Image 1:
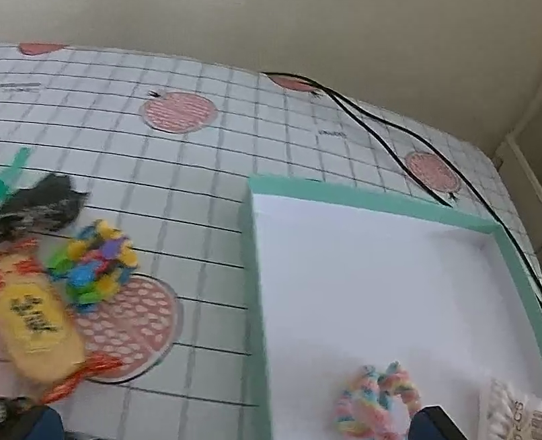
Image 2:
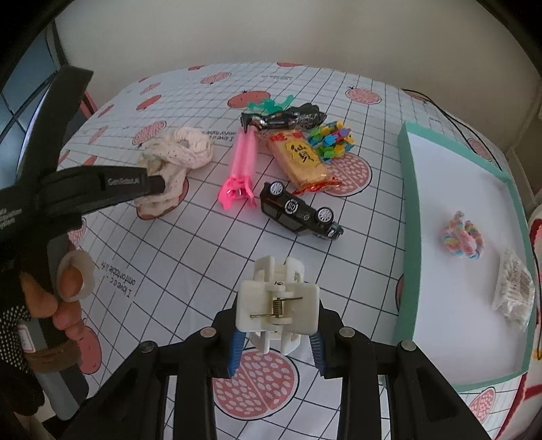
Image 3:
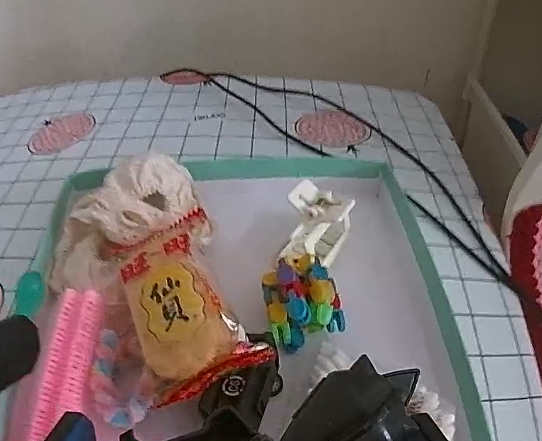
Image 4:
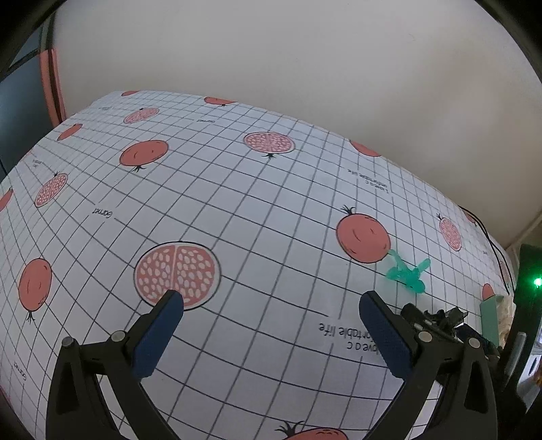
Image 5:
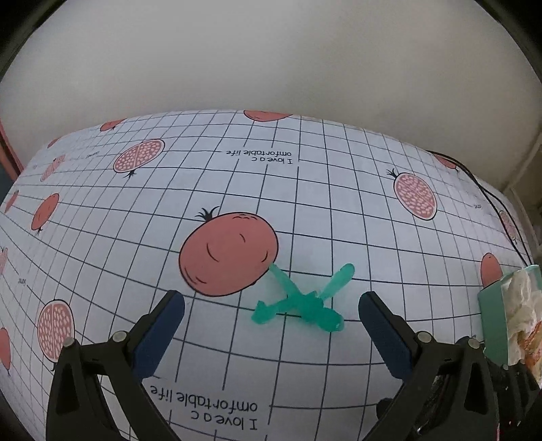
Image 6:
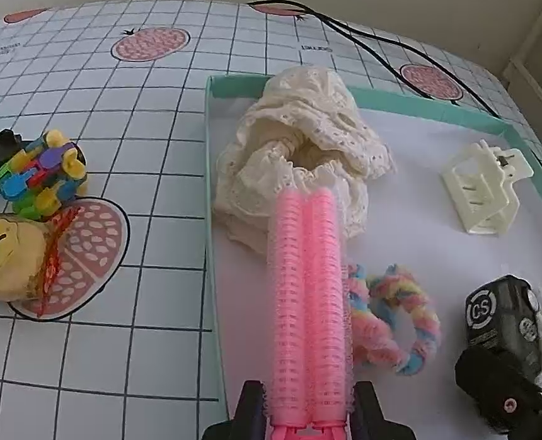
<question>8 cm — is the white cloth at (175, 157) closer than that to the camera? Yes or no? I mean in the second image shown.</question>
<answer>no</answer>
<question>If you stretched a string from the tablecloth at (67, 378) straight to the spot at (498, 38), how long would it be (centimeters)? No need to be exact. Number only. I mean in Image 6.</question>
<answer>61</answer>
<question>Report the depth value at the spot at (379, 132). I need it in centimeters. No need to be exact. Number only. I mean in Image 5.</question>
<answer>31</answer>
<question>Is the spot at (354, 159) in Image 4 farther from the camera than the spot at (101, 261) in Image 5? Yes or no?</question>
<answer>yes</answer>
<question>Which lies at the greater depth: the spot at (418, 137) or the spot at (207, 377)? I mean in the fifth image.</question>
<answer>spot at (418, 137)</answer>
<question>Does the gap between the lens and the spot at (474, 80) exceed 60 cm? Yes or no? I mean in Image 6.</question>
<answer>no</answer>
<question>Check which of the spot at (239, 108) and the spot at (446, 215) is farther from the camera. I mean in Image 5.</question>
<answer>spot at (239, 108)</answer>
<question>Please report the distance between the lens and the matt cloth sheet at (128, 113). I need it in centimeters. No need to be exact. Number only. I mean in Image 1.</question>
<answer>33</answer>
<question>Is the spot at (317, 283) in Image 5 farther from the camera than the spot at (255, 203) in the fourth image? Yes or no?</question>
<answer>no</answer>
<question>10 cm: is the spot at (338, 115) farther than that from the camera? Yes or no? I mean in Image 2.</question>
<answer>yes</answer>
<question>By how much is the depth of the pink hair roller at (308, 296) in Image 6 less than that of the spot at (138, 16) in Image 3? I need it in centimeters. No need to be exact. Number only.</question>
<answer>38</answer>
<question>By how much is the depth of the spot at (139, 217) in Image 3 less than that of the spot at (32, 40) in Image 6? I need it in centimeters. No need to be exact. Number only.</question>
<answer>6</answer>
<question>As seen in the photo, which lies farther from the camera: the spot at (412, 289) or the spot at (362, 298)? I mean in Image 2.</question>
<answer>spot at (362, 298)</answer>
